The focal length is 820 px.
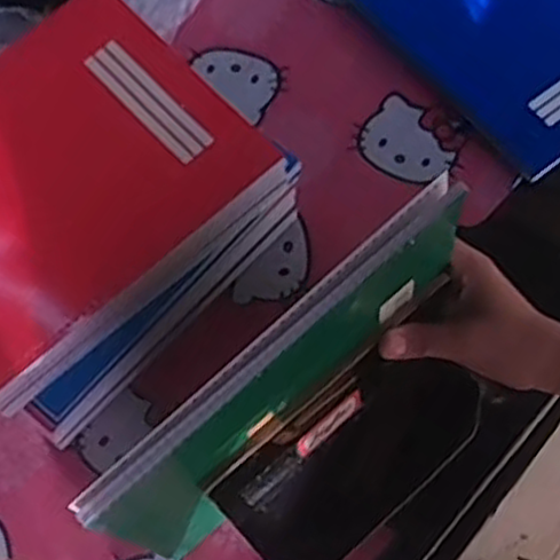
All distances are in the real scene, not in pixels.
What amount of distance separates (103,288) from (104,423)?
0.376 ft

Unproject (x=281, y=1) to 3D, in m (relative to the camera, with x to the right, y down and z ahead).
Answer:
(0.003, -0.234, 0.759)

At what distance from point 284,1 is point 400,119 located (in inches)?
6.07

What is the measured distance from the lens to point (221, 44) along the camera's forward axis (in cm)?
74.9

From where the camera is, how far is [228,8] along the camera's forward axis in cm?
75.9

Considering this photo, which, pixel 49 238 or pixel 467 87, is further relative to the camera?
pixel 467 87

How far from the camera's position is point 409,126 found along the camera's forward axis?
69.5cm

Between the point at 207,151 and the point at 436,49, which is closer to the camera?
the point at 207,151

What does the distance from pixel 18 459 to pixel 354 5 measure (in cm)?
46.3

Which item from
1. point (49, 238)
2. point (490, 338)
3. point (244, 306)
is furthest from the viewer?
point (244, 306)

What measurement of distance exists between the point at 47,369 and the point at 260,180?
0.192 meters

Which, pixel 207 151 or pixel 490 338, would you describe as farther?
pixel 207 151

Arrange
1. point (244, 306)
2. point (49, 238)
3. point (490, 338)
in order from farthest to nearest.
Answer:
point (244, 306) → point (49, 238) → point (490, 338)

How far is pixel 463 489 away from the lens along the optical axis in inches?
22.61

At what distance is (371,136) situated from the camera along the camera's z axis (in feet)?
2.273

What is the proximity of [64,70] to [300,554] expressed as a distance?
37.6cm

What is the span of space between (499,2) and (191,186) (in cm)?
32.8

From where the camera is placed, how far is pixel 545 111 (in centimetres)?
68.1

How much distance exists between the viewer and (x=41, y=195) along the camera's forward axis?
568 millimetres

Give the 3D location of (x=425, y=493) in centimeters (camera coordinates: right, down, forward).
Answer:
(10.4, 15.2, 56.8)

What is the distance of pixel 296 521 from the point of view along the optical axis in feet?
1.820

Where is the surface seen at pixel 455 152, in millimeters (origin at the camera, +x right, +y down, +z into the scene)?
(142, -100, 679)

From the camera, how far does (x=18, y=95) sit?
1.990ft
